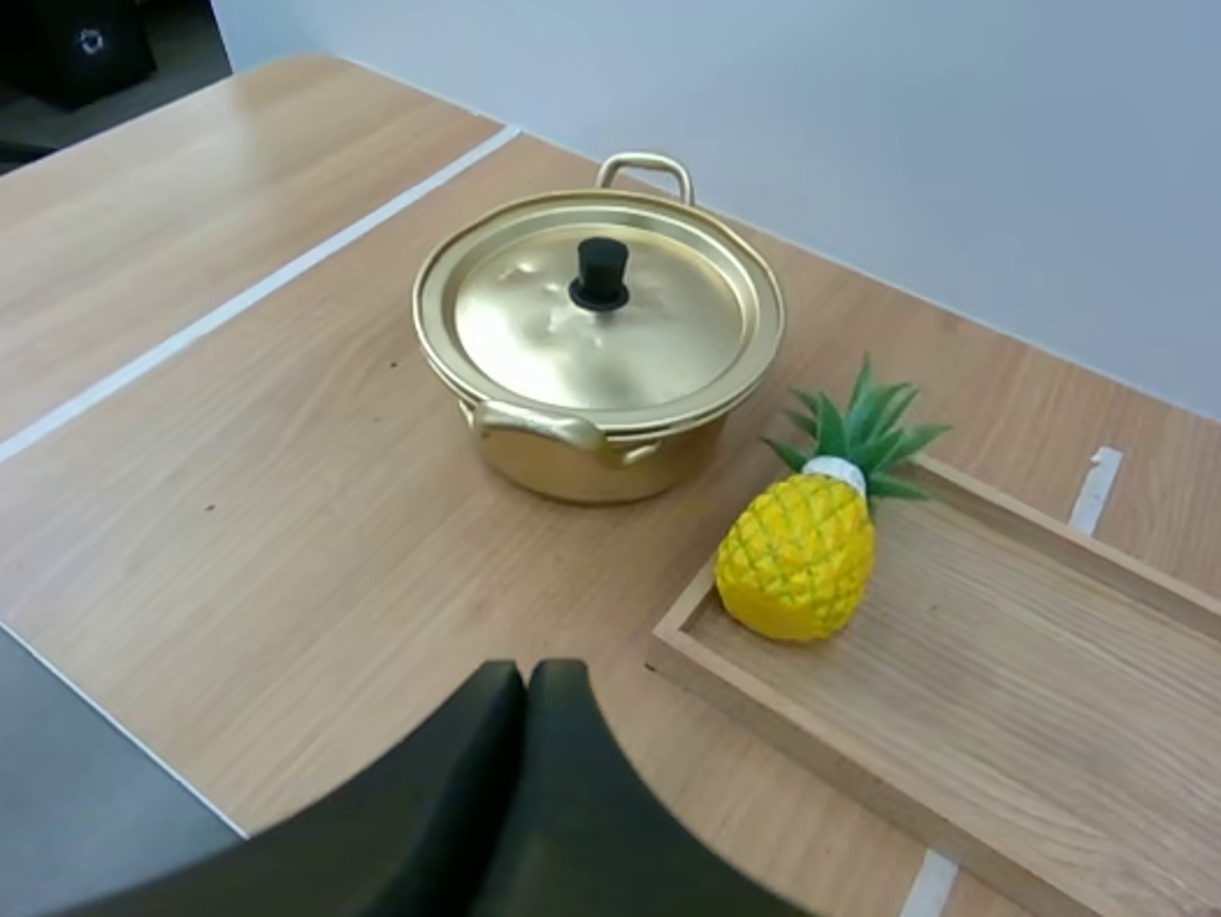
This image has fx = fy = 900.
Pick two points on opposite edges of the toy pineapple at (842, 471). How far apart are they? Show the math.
Physical size ~ 12.3 cm
Opposite edges: (747, 626), (897, 383)
Apparent size = sqrt((897 - 747)**2 + (626 - 383)**2) = 286 px
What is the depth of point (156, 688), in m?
0.35
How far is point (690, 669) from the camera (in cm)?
35.5
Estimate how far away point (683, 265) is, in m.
0.44
